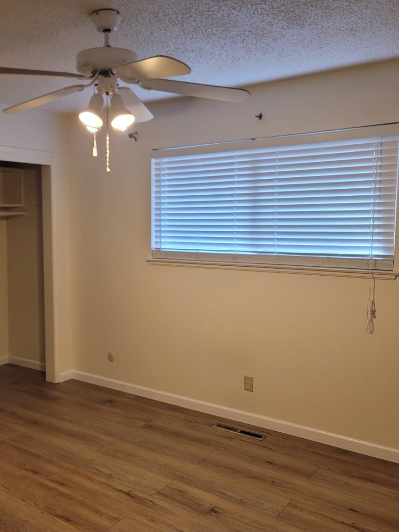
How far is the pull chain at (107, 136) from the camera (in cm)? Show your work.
Edge pixels: (107, 99), (107, 172)
True size ≈ 33.1 cm
Size in the image = 172 − 99 = 73 px
Focal length ≈ 510 px
Distance from the camera = focal length × true size ÷ size in the image = 510 × 33.1 ÷ 73 = 231.2 cm
